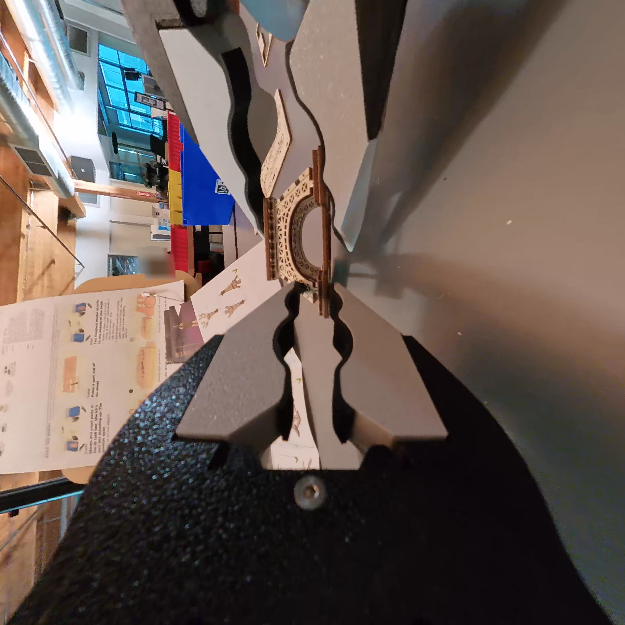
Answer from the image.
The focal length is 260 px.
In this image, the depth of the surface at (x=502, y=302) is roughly 4.1 inches.
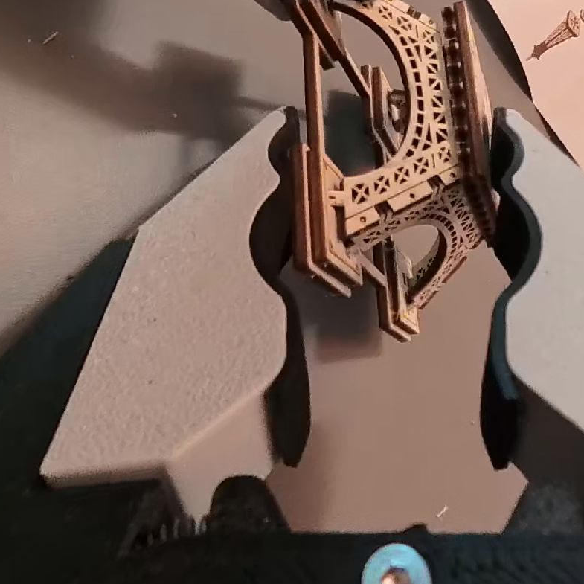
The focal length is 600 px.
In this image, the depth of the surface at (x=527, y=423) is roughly 2.8 inches.
